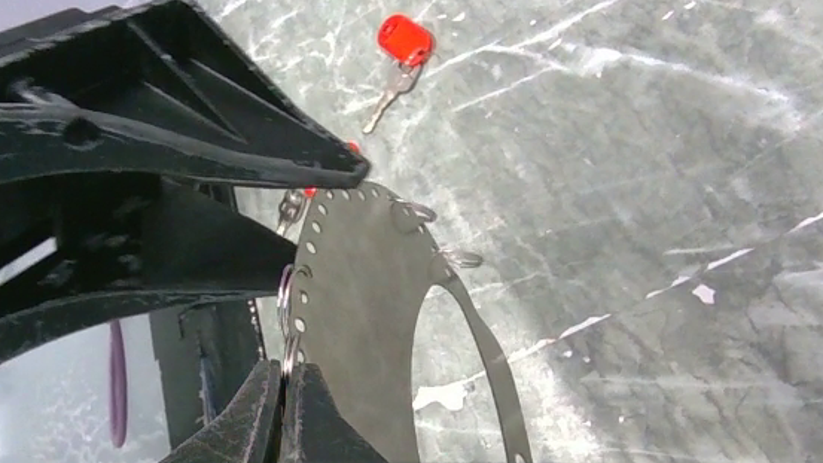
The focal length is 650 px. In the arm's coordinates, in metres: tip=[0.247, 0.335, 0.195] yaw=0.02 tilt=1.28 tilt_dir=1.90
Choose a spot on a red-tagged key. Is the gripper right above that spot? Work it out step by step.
Red-tagged key: at (404, 37)
Going straight down, the gripper lands at: (613, 421)
Gap right in the picture ~ -0.091 m
Gap up in the picture ~ 0.234 m
Picture right, in the arm's axes = (cos(yaw), sin(yaw)) = (cos(0.02), sin(0.02)) = (1.000, 0.020)
Picture up, in the arm's axes = (-sin(yaw), cos(yaw)) = (-0.020, 1.000)
Move = gap right * picture right + gap up * picture up = -0.091 * (1.000, 0.020) + 0.234 * (-0.020, 1.000) = (-0.096, 0.232) m
New position = tip + move = (0.247, 0.335) + (-0.096, 0.232) = (0.151, 0.567) m
Distance to move = sqrt((-0.096)**2 + 0.232**2) = 0.251 m
Lined up (within 0.02 m)? 0.251 >= 0.02, so no
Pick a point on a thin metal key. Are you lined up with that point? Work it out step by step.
Thin metal key: at (404, 78)
Going straight down, the gripper lands at: (613, 421)
Gap right in the picture ~ -0.096 m
Gap up in the picture ~ 0.210 m
Picture right, in the arm's axes = (cos(yaw), sin(yaw)) = (cos(0.02), sin(0.02)) = (1.000, 0.020)
Picture up, in the arm's axes = (-sin(yaw), cos(yaw)) = (-0.020, 1.000)
Move = gap right * picture right + gap up * picture up = -0.096 * (1.000, 0.020) + 0.210 * (-0.020, 1.000) = (-0.100, 0.208) m
New position = tip + move = (0.247, 0.335) + (-0.100, 0.208) = (0.147, 0.543) m
Distance to move = sqrt((-0.100)**2 + 0.208**2) = 0.231 m
Lined up (within 0.02 m)? 0.231 >= 0.02, so no
